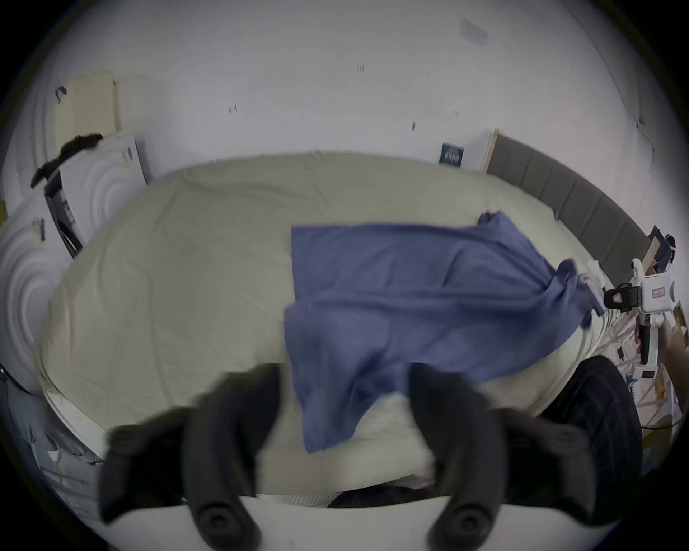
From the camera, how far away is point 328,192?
478 mm

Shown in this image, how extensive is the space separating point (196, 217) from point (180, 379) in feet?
1.19

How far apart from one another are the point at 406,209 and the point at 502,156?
3.666ft

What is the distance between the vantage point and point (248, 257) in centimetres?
29.6

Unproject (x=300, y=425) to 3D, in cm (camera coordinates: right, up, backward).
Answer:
(-4.2, -14.0, -15.5)

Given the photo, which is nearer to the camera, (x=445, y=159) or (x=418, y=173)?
(x=418, y=173)

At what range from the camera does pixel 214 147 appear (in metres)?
0.82

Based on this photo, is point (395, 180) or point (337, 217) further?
point (395, 180)

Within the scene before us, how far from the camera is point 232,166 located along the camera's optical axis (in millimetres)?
675

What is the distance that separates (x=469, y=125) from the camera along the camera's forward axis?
2.963ft

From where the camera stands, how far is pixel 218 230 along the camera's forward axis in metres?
0.34

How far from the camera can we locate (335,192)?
1.581ft

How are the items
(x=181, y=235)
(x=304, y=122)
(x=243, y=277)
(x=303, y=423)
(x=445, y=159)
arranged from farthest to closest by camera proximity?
1. (x=445, y=159)
2. (x=304, y=122)
3. (x=181, y=235)
4. (x=243, y=277)
5. (x=303, y=423)

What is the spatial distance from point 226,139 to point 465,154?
57.74 inches

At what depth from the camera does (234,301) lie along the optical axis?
0.24 m

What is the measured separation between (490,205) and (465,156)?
2.606 ft

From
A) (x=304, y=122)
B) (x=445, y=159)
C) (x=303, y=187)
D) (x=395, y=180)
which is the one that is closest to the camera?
(x=303, y=187)

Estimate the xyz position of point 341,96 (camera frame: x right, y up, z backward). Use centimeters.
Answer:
(-1.7, 91.2, -77.2)

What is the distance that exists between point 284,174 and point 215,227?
0.33 metres

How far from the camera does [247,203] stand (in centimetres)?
41.6

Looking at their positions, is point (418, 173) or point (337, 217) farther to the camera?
point (418, 173)

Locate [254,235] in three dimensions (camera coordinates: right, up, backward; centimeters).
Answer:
(-15.9, 7.2, -33.4)

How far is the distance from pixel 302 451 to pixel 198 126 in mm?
1350
